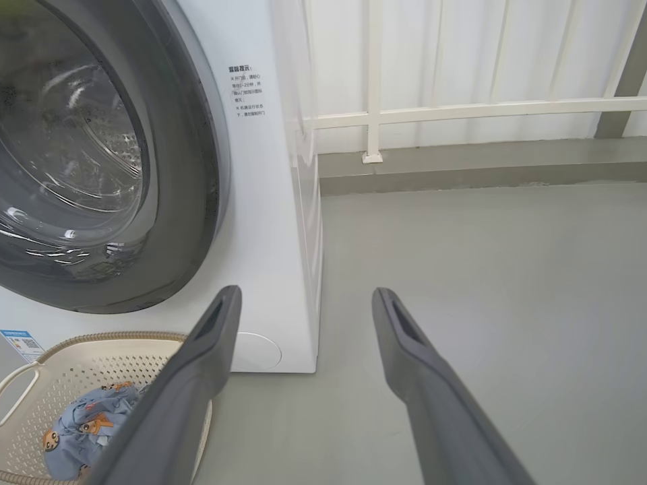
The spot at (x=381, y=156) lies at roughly 122.4 centimeters from the camera.
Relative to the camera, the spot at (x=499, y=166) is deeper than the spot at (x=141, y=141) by 79.1 centimeters.
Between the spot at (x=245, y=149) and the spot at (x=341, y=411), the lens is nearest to the spot at (x=245, y=149).
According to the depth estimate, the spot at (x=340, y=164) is 121.9 centimeters from the camera.
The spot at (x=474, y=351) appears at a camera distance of 60.5 centimeters.
